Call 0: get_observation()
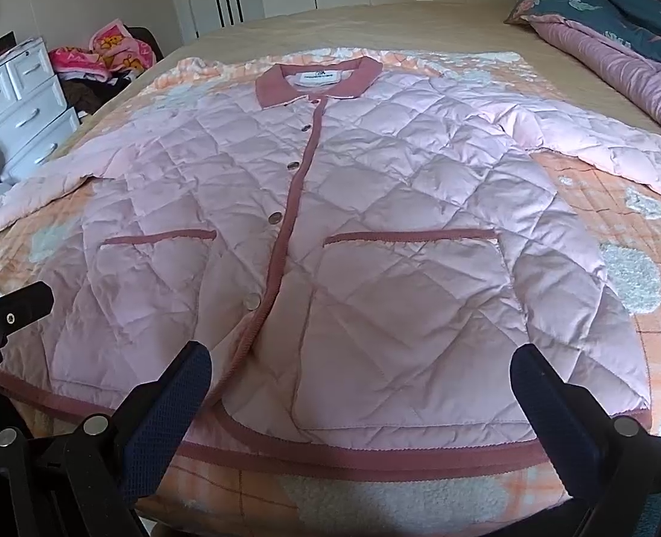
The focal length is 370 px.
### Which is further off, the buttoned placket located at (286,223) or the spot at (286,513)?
The buttoned placket located at (286,223)

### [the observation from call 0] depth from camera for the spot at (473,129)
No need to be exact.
Approx. 390 mm

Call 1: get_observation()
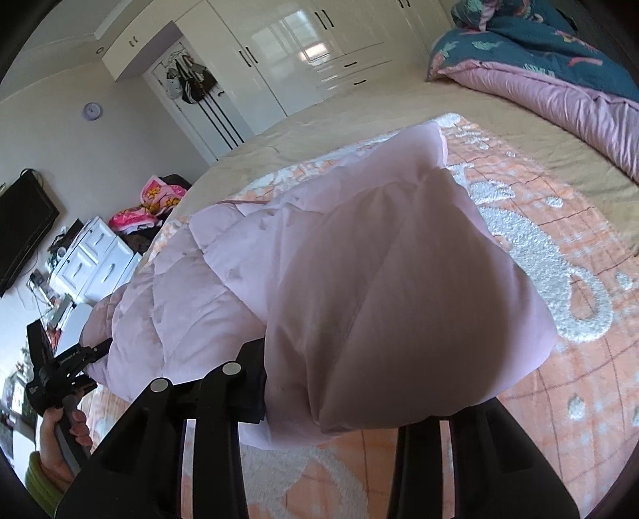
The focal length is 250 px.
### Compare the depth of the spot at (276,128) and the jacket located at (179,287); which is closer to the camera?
The jacket located at (179,287)

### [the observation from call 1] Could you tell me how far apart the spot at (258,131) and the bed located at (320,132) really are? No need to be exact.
Approx. 1856 mm

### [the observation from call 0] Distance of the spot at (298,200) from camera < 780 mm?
Yes

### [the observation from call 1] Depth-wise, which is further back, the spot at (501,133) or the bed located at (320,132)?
The bed located at (320,132)

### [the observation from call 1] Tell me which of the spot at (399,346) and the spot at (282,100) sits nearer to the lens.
The spot at (399,346)

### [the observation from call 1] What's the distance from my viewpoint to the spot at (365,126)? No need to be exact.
Approx. 600 mm

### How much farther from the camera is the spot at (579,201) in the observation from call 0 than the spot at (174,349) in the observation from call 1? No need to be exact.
187 mm

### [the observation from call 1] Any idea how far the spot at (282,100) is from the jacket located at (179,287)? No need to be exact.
Approx. 2422 mm

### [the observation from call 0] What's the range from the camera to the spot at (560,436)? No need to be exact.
Approx. 68 mm

